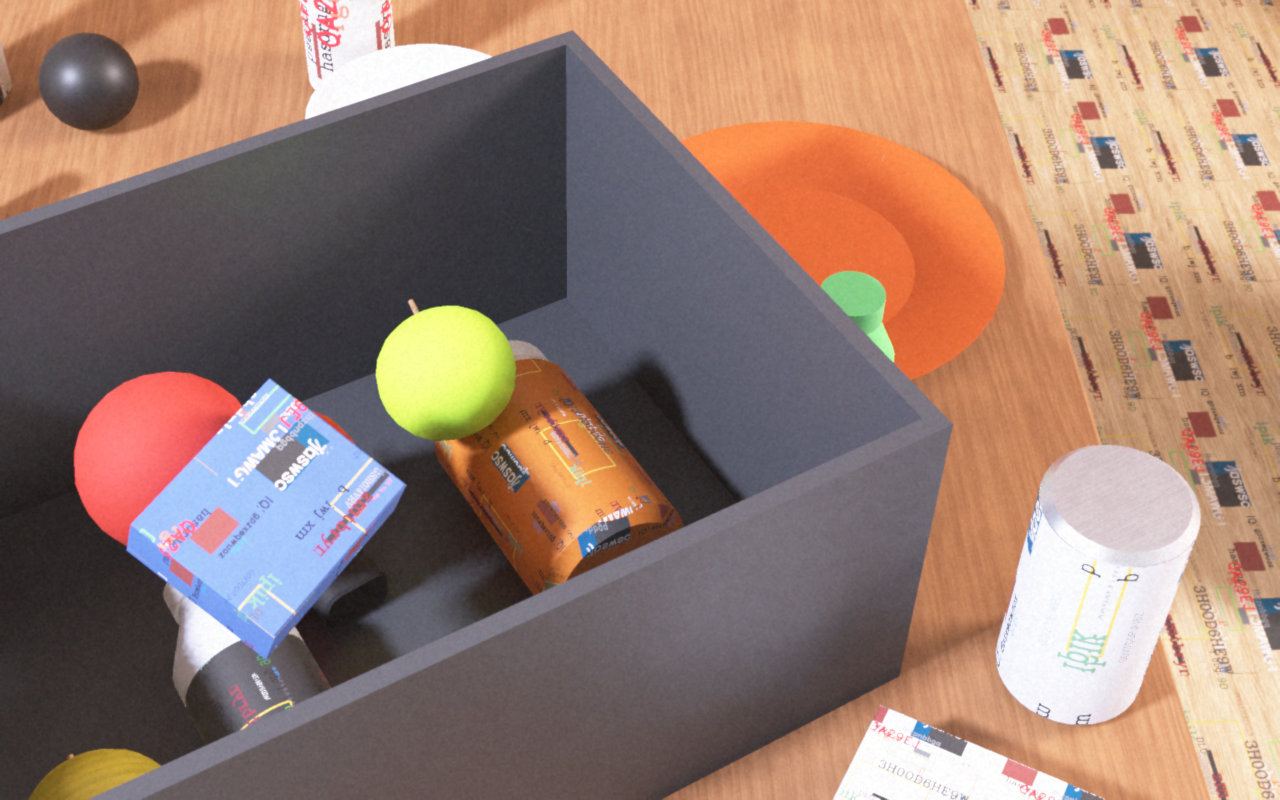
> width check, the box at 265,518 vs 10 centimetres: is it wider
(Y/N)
N
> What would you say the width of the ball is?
5.6 centimetres
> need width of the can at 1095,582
6.4 centimetres
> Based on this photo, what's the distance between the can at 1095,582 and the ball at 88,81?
64.1 centimetres
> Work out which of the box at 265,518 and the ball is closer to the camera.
The box
